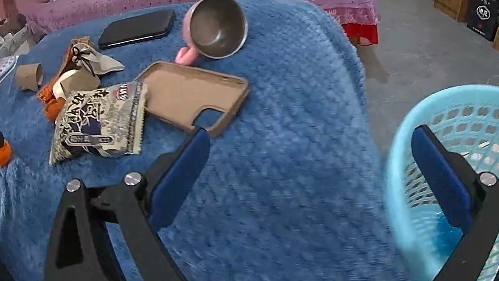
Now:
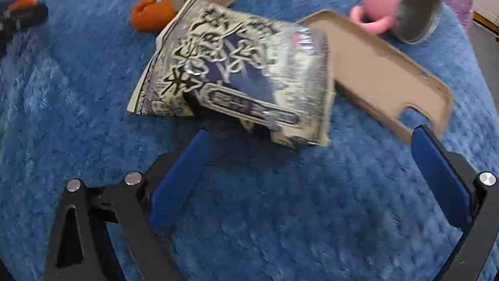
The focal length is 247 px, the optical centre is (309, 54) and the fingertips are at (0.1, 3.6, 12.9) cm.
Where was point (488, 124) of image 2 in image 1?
[301, 94]
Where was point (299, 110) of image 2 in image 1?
[112, 134]
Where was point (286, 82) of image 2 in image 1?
[107, 121]
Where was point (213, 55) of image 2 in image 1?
[75, 119]
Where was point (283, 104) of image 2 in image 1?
[105, 133]
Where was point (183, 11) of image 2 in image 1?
[65, 102]
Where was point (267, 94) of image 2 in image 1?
[98, 130]
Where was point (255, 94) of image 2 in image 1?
[92, 132]
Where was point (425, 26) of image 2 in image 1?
[241, 36]
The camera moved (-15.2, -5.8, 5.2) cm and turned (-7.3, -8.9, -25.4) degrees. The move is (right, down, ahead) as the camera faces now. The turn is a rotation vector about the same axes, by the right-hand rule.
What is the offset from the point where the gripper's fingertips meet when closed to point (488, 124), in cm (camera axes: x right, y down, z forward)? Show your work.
In image 1: (301, 94)
Lens distortion: too large to triangulate
Estimated depth ≈ 19.0 cm
Right of the camera ≈ 17.7 cm
Down from the camera ≈ 6.9 cm
From the fingertips = (right, down, depth) - fingertips = (17.7, 6.9, 19.0) - (0.1, 3.6, 12.9) = (17.6, 3.3, 6.1) cm
Between the fingers? no
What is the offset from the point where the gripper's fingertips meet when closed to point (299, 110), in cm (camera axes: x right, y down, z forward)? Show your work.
In image 1: (112, 134)
Lens distortion: too large to triangulate
Estimated depth ≈ 13.8 cm
Right of the camera = (x - centre x) * depth / focal length = (299 - 309) * 13.8 / 247 = -0.6 cm
Down from the camera = (y - centre y) * depth / focal length = (110 - 54) * 13.8 / 247 = 3.1 cm
From the fingertips = (right, down, depth) - fingertips = (-0.6, 3.1, 13.8) - (0.1, 3.6, 12.9) = (-0.7, -0.5, 0.9) cm
Between the fingers? maybe
